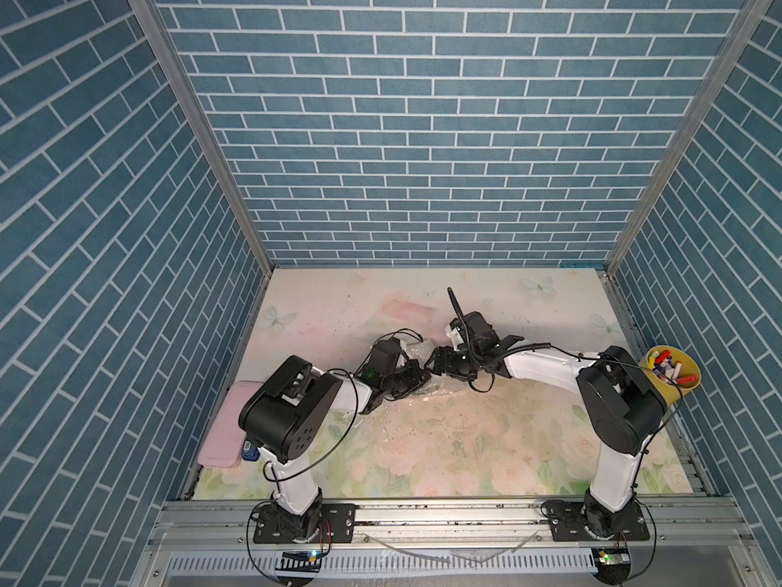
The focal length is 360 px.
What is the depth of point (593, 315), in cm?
111.5
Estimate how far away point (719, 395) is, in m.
0.818
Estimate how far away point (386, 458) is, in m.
0.843
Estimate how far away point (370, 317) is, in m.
1.099
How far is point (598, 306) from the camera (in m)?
1.148
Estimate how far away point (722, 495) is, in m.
0.820
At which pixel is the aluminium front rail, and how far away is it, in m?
(179, 523), 0.761 m
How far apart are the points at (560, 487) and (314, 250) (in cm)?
99.0
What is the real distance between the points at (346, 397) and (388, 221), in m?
0.648
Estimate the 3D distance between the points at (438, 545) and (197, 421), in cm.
64.2
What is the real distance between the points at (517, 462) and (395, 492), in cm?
28.8
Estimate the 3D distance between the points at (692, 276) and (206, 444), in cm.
123.8
